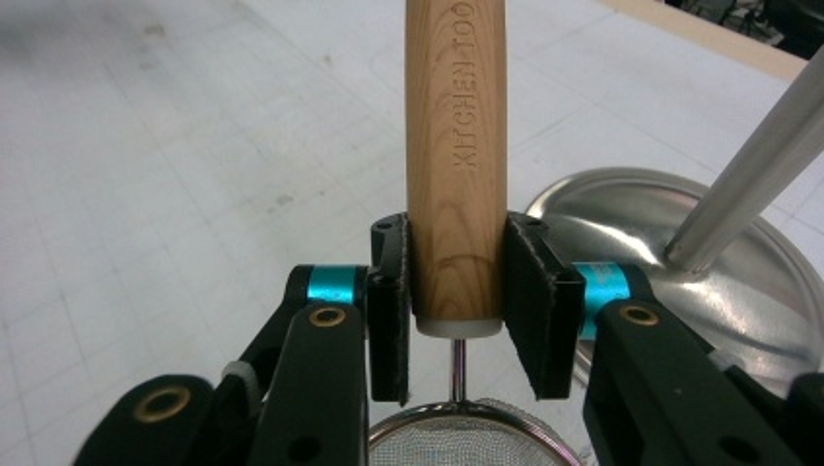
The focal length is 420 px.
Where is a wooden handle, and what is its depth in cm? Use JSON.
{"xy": [455, 47], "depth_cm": 9.3}
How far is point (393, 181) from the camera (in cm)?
24.2
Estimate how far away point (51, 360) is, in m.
0.18
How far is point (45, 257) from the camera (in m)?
0.21
